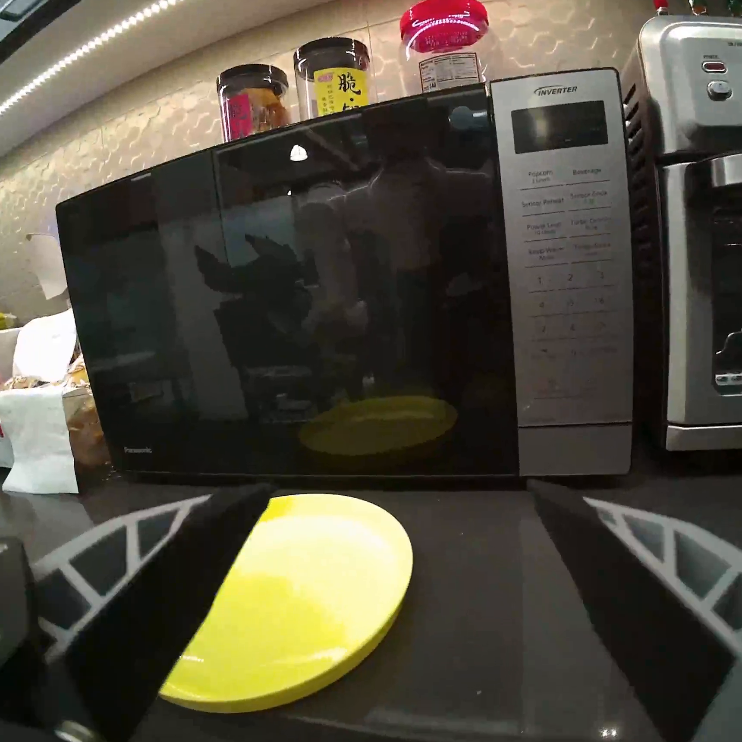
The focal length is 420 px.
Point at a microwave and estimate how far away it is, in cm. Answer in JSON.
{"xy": [382, 290], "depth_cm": 31.4}
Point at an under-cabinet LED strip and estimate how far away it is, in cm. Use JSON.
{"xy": [48, 73], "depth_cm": 56.5}
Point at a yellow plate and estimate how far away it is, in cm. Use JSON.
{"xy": [309, 595], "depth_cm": 24.6}
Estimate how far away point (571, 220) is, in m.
0.27
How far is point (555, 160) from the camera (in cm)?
26.6
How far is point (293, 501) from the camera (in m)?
0.33
